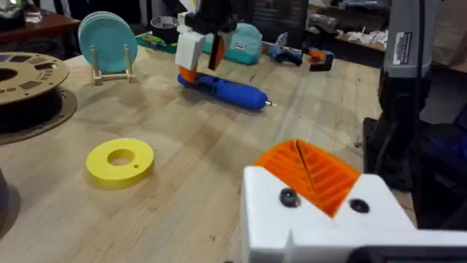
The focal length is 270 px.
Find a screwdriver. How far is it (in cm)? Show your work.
Location: (241, 94)
Edge pixels: (223, 101), (229, 81)
Size in the image = √((229 − 223)² + (101 − 81)²) = 21 px
Actual size ≈ 4.2 cm
Depth = focal length × actual size / size in the image = 270 × 4.2 / 21 = 54.0 cm
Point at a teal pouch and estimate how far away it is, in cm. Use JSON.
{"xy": [244, 50], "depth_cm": 75.4}
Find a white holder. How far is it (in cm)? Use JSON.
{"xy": [101, 76], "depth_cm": 57.3}
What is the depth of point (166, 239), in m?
0.301
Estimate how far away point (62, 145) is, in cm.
40.8
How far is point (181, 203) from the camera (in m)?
0.344
